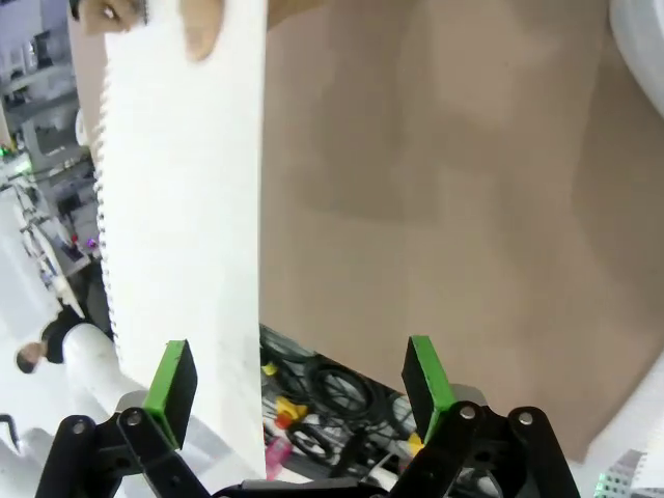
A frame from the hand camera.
The range offset of pixel x=192, y=444 beyond pixel x=526, y=418 is seventy-nine centimetres.
Of pixel x=292, y=465 and pixel x=57, y=268, the camera is farther from pixel x=57, y=268.
Pixel x=29, y=407 is at a depth of two hundred five centimetres.
From pixel x=292, y=465 to pixel x=526, y=418 it is one hundred eighteen centimetres.
In camera coordinates, pixel x=516, y=70 has a depth of twenty-one centimetres.
